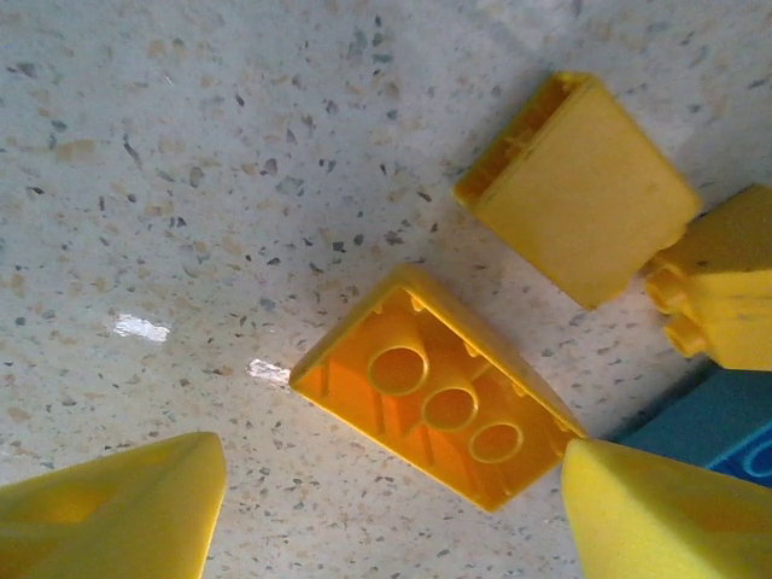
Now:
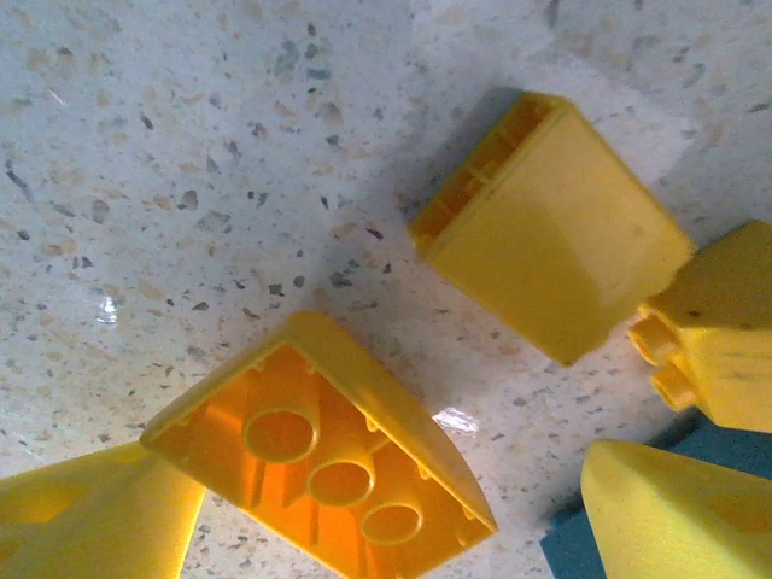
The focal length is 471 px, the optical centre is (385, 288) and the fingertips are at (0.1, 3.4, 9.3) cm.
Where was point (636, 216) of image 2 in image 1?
[650, 174]
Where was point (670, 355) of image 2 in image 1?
[681, 304]
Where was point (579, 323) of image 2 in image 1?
[602, 271]
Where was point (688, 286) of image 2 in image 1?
[696, 240]
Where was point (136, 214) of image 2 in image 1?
[226, 179]
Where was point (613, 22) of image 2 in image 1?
[629, 11]
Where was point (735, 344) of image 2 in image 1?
[739, 287]
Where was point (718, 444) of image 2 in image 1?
[723, 393]
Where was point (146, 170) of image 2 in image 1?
[236, 141]
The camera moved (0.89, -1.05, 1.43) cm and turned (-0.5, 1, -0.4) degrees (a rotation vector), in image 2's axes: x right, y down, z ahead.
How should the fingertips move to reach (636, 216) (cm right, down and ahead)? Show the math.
Match in image 1: (650, 174)
Lens distortion: small
Corrected for the turn = (650, 174) rotated by (0.5, -1, 0.4) degrees = (641, 173)
Parallax in y = 173 - 216 = -43 px
Pixels from centre = 173 - 288 = -115 px
Depth = (focal length · move down - pixels from centre · move ahead) / parallax = (471 · (-1.05) - (-115) · 1.43) / (-43) = (-494.55 - (-164.45)) / (-43) = -330.1 / (-43) = 7.7 cm
Right of the camera = (x - centre x) · depth / focal length = (636 - 385) · 7.7 / 471 = 4.1 cm
Down from the camera = (y - centre y) · depth / focal length = (216 - 288) · 7.7 / 471 = -1.2 cm
From the fingertips = (right, down, depth) - fingertips = (4.1, -1.2, 7.7) - (0.1, 3.4, 9.3) = (4.0, -4.6, -1.6) cm
Between the fingers? no
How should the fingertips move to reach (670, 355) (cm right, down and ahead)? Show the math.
Match in image 1: (681, 304)
Lens distortion: small
Corrected for the turn = (681, 304) rotated by (0.5, -1, 0.4) degrees = (669, 302)
Parallax in y = 302 - 355 = -53 px
Pixels from centre = 302 - 288 = 14 px
Depth = (focal length · move down - pixels from centre · move ahead) / parallax = (471 · (-1.05) - 14 · 1.43) / (-53) = (-494.55 - 20.02) / (-53) = -514.57 / (-53) = 9.7 cm
Right of the camera = (x - centre x) · depth / focal length = (670 - 385) · 9.7 / 471 = 5.9 cm
Down from the camera = (y - centre y) · depth / focal length = (355 - 288) · 9.7 / 471 = 1.4 cm
From the fingertips = (right, down, depth) - fingertips = (5.9, 1.4, 9.7) - (0.1, 3.4, 9.3) = (5.8, -2.0, 0.4) cm
Between the fingers? no
